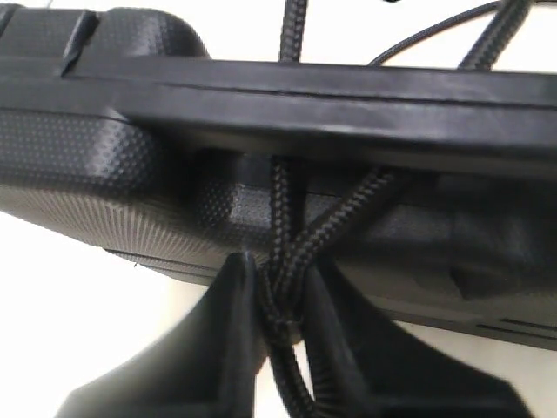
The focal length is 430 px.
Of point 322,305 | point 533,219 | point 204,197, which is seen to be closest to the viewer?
point 322,305

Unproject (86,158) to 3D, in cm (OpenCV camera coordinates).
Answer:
(-4.5, -0.7, 10.2)

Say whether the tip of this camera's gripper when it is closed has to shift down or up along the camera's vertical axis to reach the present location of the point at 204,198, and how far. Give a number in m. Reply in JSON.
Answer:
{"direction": "up", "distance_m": 0.029}

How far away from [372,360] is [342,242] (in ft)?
0.180

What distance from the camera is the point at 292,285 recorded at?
0.111 metres

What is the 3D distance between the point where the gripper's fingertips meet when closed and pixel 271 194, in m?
0.031

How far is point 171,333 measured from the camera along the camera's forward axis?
7.6 cm

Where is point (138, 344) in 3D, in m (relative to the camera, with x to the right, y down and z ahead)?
(-0.098, 0.110, 0.306)

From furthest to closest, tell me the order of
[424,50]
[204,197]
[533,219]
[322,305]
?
1. [424,50]
2. [204,197]
3. [533,219]
4. [322,305]

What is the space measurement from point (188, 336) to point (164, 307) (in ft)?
0.836

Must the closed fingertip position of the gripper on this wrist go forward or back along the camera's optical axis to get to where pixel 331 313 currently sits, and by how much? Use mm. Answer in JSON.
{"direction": "back", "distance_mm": 38}

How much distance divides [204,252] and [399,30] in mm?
284

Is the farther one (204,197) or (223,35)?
(223,35)

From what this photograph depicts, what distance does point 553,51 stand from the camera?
0.325m

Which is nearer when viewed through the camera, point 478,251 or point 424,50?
point 478,251

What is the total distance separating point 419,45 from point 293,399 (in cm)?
31.2

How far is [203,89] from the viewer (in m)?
0.100

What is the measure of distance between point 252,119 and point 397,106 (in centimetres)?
3.1

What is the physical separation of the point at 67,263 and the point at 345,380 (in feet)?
1.108

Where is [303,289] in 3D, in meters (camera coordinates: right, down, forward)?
(0.007, 0.025, 0.108)

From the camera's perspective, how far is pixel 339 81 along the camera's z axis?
0.305 ft

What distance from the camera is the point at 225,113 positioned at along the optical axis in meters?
0.097

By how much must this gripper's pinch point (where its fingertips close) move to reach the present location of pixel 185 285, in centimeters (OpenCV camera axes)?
(-6.9, 3.8, 19.6)

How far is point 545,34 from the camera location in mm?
332

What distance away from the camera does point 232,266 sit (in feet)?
0.344

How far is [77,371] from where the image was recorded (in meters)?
0.309
